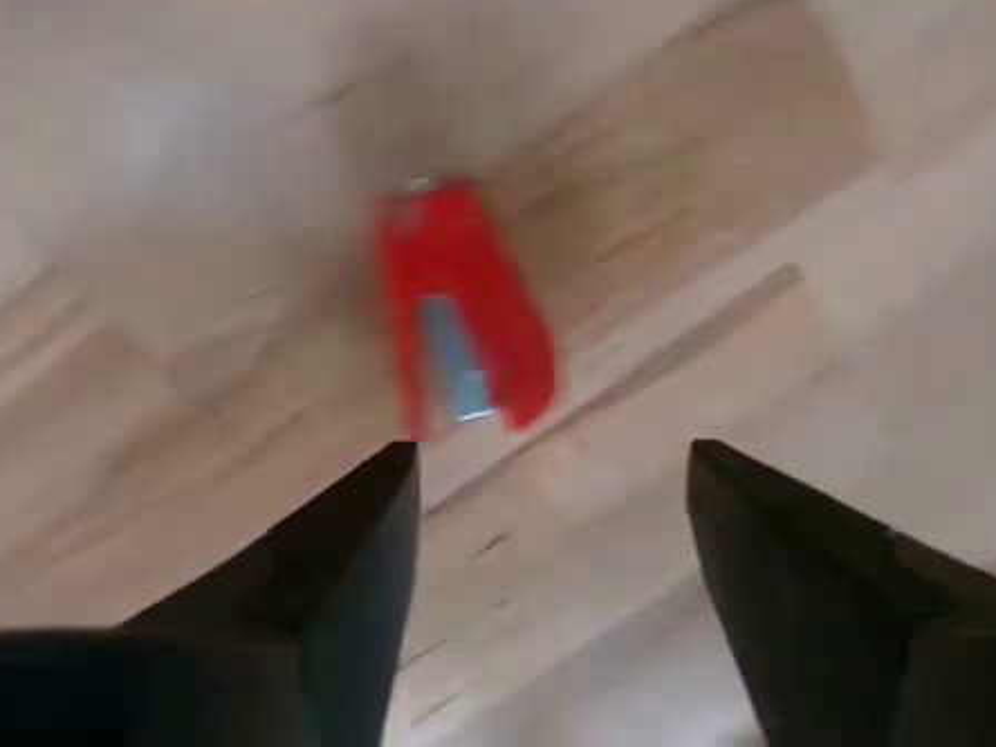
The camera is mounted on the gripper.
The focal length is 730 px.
<question>How far up or down in the gripper frame must the TCP shift to be aligned with the red stapler seen at (x=460, y=308)?</question>
<answer>up 0.9 inches</answer>
<question>How far across, left or right, is the red stapler seen at (x=460, y=308) from the jaws?</question>
<answer>left 0.6 inches</answer>
